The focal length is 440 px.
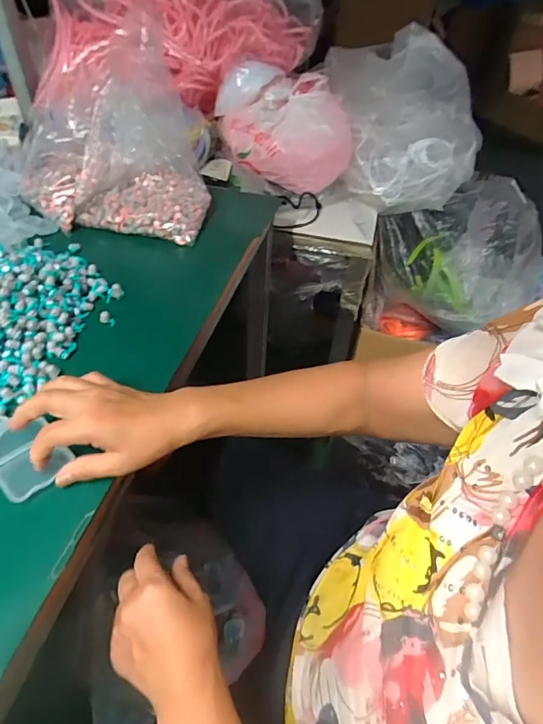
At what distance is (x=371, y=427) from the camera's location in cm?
43.5

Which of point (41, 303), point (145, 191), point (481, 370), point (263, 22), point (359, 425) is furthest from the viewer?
point (263, 22)

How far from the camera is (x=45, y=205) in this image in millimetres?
657

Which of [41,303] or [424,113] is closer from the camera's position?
[41,303]

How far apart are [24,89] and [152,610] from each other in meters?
0.879

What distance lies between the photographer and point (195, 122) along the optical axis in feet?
2.729

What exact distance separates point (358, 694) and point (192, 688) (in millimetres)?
113

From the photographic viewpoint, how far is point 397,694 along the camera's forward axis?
26.1cm

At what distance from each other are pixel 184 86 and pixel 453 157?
0.549 m

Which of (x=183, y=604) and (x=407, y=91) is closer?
(x=183, y=604)

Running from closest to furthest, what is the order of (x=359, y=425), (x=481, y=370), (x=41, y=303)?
(x=481, y=370) → (x=359, y=425) → (x=41, y=303)

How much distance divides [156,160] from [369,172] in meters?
0.444

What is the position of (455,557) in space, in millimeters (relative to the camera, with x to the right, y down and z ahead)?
(111, 118, 267)

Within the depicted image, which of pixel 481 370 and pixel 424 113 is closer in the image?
pixel 481 370

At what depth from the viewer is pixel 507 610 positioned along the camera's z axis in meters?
0.218

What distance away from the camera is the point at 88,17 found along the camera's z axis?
0.763 m

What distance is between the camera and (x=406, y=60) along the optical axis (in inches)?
34.29

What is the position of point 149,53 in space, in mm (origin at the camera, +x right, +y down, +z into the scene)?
(-170, -430, 615)

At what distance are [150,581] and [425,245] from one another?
0.813 meters

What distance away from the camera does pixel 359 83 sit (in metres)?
0.885

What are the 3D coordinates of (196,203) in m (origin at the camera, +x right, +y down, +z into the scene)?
(-0.119, -0.253, 0.702)

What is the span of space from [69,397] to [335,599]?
28.0 cm

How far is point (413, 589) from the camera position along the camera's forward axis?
285 millimetres
